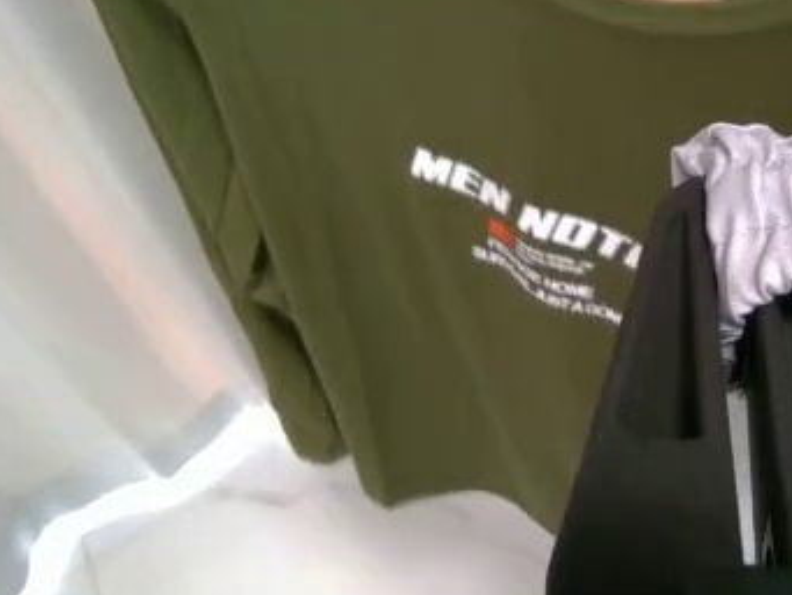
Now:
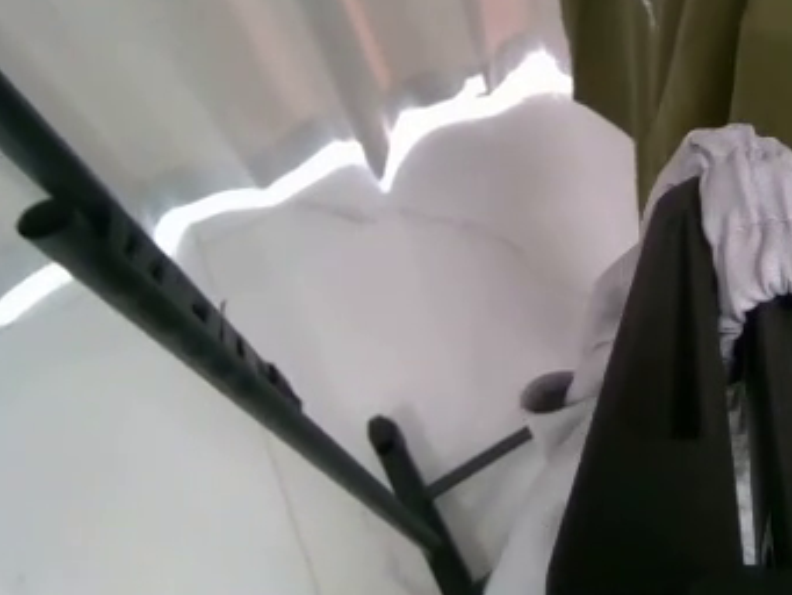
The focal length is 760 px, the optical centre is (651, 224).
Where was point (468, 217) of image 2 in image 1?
hidden
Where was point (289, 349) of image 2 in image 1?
out of view
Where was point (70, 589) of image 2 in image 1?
out of view
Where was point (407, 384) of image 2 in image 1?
out of view
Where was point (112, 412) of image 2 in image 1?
out of view
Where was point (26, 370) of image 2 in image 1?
out of view
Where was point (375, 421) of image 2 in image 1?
out of view
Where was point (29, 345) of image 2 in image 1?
out of view
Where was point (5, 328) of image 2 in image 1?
out of view
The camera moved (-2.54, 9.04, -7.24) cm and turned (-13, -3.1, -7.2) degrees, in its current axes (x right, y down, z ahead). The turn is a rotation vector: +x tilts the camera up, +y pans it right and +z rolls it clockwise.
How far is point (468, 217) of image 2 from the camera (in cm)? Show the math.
Match in image 1: hidden, so can't triangulate
Depth by eye ≈ 126.8 cm
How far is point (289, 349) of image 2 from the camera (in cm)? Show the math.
Match in image 1: out of view, so can't triangulate
Depth by eye ≈ 113.2 cm
